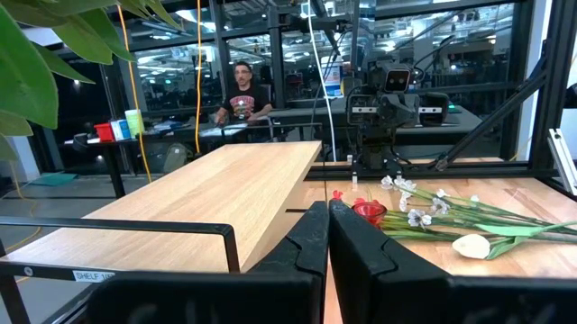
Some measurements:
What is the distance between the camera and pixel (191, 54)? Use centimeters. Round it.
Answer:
Approximately 335 centimeters
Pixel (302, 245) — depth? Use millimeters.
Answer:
Approximately 70 millimeters
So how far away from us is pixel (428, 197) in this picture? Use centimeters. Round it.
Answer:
Approximately 60 centimeters
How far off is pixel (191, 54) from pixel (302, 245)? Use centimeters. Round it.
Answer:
Approximately 371 centimeters
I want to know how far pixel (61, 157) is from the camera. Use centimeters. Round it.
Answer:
Approximately 376 centimeters
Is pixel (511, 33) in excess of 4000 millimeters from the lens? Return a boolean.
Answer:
False
